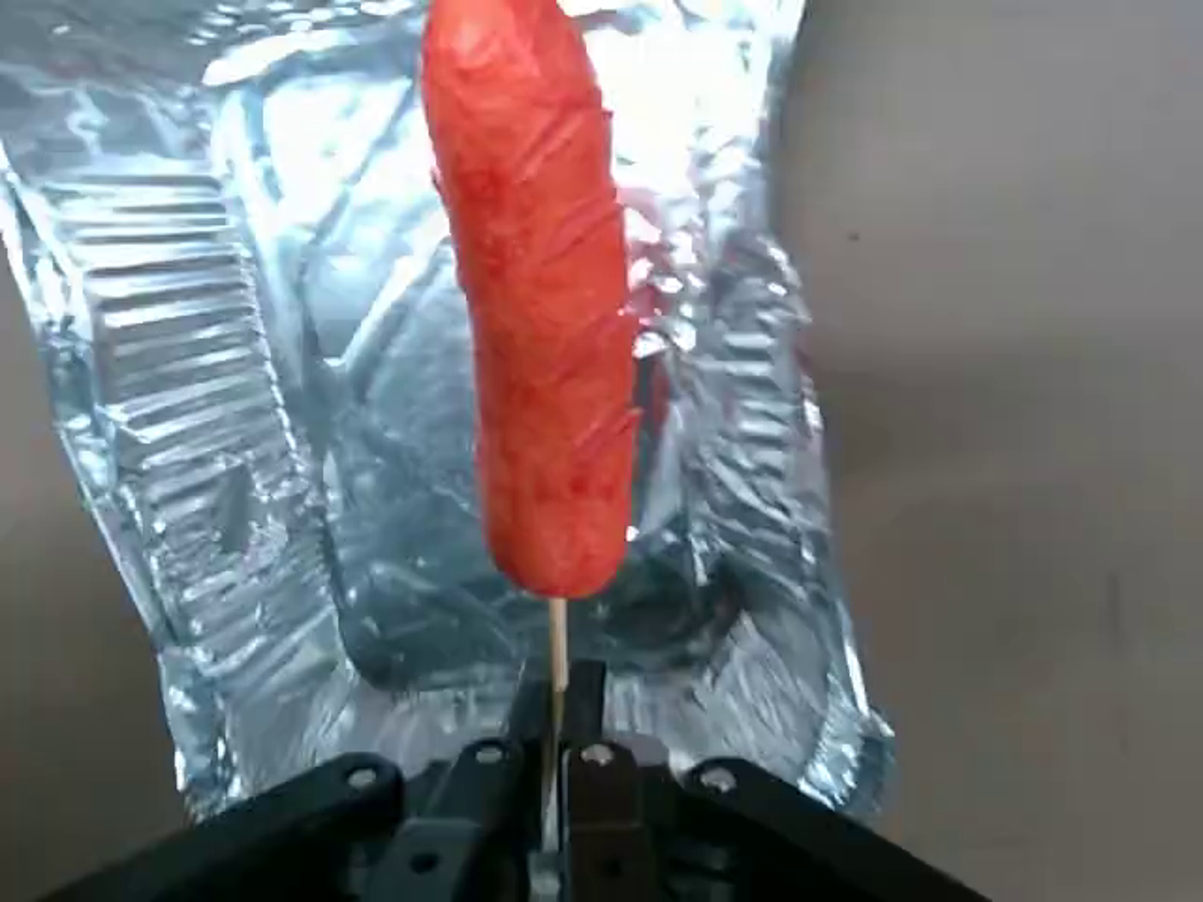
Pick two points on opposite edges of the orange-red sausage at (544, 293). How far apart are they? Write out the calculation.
Real size ≈ 2.7 cm
Opposite edges: (468, 304), (629, 282)
Size in pixels = sqrt((629 - 468)^2 + (304 - 282)^2) = 162 px
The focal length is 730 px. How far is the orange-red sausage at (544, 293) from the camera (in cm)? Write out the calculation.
Distance from the camera = focal length * real size / size in pixels = 730 * 2.7 / 162 = 12.2 cm
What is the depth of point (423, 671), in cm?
20.5
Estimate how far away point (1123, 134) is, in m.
0.174
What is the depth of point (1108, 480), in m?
0.194
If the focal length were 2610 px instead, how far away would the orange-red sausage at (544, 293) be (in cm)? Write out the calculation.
Distance from the camera = focal length * real size / size in pixels = 2610 * 2.7 / 162 = 43.5 cm
